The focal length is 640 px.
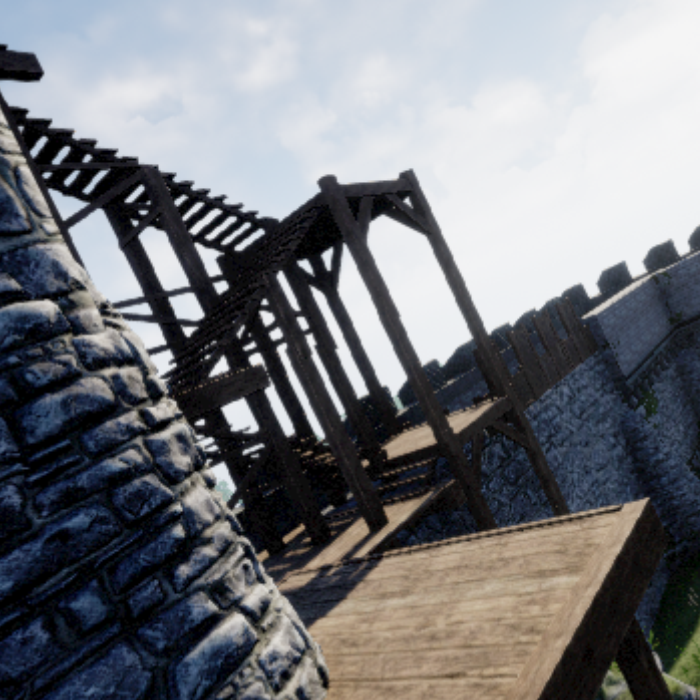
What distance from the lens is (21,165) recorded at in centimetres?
662

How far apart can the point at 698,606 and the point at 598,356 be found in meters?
8.95

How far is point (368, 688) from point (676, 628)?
15291 millimetres

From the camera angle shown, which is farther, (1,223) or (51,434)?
(1,223)

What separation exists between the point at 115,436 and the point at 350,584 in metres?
4.64

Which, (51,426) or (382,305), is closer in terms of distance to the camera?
(51,426)

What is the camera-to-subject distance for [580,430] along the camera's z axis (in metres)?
19.8

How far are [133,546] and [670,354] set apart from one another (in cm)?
2786

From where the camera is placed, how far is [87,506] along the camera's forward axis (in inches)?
221

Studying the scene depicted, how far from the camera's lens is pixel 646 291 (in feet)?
88.8

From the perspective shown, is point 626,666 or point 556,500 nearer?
point 626,666

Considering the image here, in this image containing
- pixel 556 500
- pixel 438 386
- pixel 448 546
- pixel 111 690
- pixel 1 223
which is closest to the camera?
pixel 111 690

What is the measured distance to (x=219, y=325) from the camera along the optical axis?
11.5 metres

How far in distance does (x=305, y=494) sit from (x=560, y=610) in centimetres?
793

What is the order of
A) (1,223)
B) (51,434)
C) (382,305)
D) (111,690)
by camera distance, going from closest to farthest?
1. (111,690)
2. (51,434)
3. (1,223)
4. (382,305)

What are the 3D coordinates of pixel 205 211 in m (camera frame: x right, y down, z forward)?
(-3.04, -3.00, 14.56)

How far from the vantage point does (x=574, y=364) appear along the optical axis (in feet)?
68.7

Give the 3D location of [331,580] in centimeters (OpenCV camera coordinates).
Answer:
(-22, 351, 982)

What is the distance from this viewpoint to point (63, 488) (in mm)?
5537

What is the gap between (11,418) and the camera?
5608mm

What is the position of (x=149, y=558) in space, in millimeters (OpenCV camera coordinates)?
(-1669, 1790, 5737)

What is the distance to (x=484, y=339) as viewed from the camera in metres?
15.4

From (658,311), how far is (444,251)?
1656 centimetres
